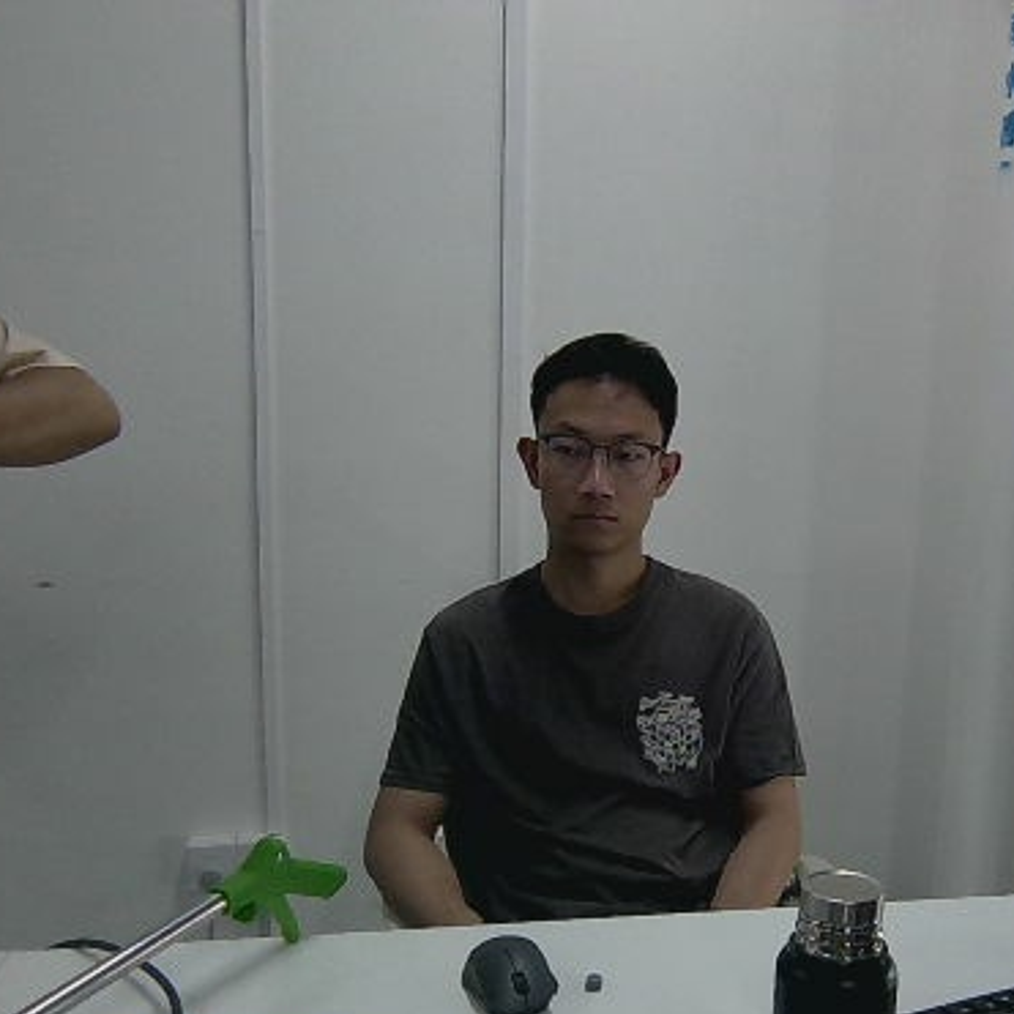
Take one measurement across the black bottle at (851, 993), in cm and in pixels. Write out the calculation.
Physical span ≈ 6.6 cm
Edge pixels: (777, 986), (894, 997)
Span in pixels = √((894 − 777)² + (997 − 986)²) = 118 px
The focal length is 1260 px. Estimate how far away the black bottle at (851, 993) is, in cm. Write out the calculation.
Distance from the camera = focal length × physical span ÷ span in pixels = 1260 × 6.6 ÷ 118 = 70.5 cm
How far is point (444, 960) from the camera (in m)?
1.10
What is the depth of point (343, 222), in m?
2.15
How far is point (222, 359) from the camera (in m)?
2.15
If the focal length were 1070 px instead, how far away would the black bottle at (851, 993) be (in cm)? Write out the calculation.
Distance from the camera = focal length × physical span ÷ span in pixels = 1070 × 6.6 ÷ 118 = 59.8 cm
